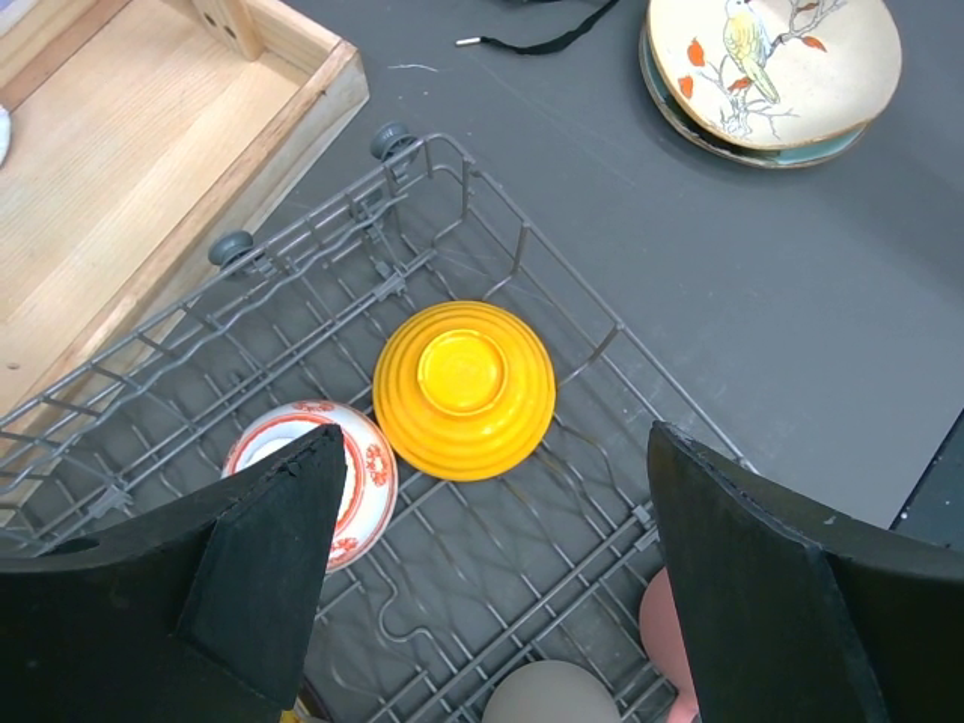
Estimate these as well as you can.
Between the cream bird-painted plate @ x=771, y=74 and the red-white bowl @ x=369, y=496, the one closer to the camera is the red-white bowl.
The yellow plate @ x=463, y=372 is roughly 0.121 metres across.
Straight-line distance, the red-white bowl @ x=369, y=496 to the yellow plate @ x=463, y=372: 0.094 metres.
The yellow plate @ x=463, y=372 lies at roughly 0.367 metres from the camera.
